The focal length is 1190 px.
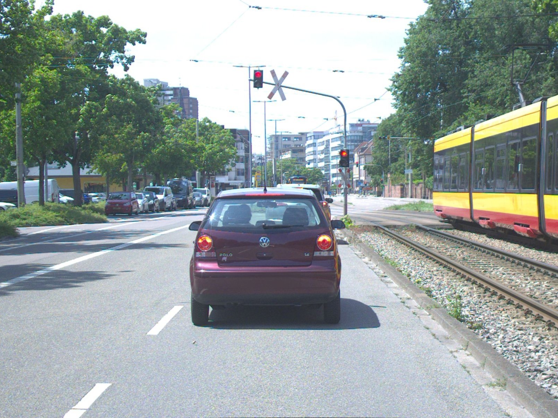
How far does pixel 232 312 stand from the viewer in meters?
12.9

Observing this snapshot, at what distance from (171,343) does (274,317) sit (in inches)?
79.2

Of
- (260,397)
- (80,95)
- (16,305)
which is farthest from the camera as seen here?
(80,95)

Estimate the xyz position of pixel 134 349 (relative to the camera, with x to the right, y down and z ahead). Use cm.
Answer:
(-133, 128, 1103)

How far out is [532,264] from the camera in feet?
75.6

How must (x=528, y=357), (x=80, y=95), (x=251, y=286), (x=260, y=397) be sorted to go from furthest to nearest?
(x=80, y=95)
(x=251, y=286)
(x=528, y=357)
(x=260, y=397)

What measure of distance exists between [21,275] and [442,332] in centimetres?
965

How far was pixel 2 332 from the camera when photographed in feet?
40.2

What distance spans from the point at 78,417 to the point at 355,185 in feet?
139

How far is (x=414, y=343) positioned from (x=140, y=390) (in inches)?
132

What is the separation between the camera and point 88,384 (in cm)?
902

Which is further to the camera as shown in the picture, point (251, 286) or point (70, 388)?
point (251, 286)

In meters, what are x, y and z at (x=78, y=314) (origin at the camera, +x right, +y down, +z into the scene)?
(-2.33, 1.22, 13.98)

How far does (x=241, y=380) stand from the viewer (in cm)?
918

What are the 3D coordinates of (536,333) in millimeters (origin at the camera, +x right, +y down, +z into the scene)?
(2672, 1280, 12345)

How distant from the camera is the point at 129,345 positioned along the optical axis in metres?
11.2

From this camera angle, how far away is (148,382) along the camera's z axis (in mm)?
9082

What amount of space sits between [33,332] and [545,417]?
6.16 meters

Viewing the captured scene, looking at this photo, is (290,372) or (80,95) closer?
(290,372)

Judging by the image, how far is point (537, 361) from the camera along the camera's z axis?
33.4ft

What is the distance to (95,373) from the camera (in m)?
9.44

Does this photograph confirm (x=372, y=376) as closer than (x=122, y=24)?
Yes

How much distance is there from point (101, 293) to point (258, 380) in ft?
25.9
